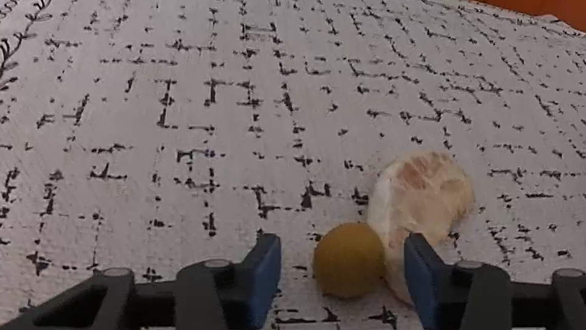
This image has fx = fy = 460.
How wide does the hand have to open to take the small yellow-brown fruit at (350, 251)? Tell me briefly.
roughly 2.5 centimetres

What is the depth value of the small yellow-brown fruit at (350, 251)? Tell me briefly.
Roughly 15.9 centimetres.

